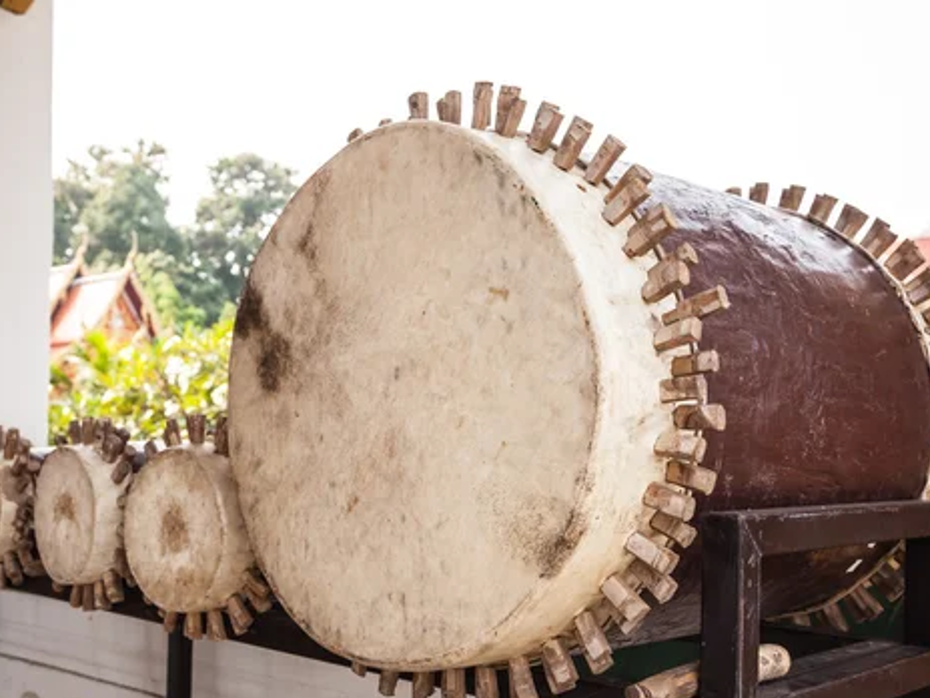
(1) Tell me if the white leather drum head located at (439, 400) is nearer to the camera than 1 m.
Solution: no
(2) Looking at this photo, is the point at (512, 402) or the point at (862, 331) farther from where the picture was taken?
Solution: point at (862, 331)
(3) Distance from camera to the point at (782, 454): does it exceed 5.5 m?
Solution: no
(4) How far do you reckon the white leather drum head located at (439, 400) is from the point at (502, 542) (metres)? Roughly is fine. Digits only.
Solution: 0.3
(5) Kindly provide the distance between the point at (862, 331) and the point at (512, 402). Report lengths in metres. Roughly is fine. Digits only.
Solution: 0.8
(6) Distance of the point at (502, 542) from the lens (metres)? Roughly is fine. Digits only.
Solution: 2.5
